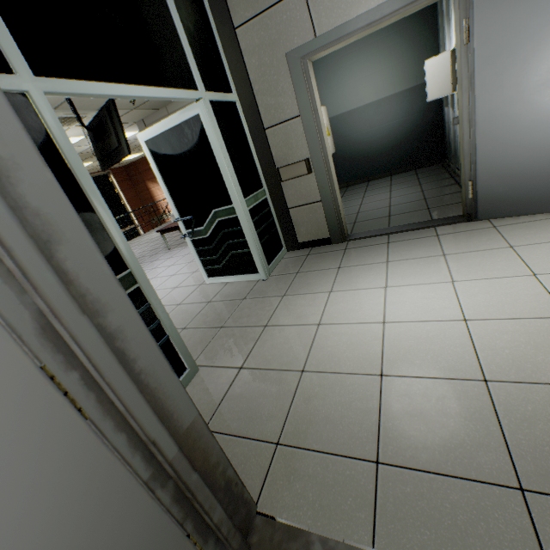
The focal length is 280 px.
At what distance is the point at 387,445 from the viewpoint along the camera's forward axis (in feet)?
4.20

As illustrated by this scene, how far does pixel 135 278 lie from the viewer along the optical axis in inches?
71.6

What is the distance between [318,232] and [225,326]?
186 centimetres

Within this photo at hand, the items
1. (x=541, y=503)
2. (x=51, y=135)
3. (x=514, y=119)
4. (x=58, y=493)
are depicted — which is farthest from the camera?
(x=514, y=119)

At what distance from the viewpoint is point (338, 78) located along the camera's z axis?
589cm

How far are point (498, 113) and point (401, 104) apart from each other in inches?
155

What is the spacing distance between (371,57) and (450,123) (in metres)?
2.15

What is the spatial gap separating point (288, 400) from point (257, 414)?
0.66ft

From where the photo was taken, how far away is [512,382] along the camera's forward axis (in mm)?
1354

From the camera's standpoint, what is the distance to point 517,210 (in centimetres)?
273

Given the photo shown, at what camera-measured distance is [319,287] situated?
9.19 ft

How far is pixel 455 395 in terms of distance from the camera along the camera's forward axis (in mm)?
1387

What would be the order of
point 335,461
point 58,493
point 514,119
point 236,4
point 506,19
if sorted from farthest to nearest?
point 236,4 → point 514,119 → point 506,19 → point 335,461 → point 58,493

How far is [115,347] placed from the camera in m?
0.74

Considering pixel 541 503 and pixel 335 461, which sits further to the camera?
pixel 335 461

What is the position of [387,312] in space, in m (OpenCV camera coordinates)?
(0.87, 0.29, 2.12)

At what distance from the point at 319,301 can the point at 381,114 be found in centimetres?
535

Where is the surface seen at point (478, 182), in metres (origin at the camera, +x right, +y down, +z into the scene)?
(2.05, -0.93, 2.78)

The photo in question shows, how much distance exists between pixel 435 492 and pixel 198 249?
10.7 feet

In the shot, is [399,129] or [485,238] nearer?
[485,238]

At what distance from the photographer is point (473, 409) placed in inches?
51.2

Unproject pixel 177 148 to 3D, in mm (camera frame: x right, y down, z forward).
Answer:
(-1062, -1380, 2994)
